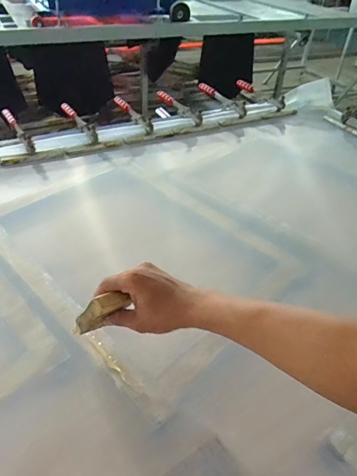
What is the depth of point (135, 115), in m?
1.020
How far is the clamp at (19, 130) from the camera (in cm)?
91.4
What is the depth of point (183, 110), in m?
1.077
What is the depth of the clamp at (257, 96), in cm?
121.2
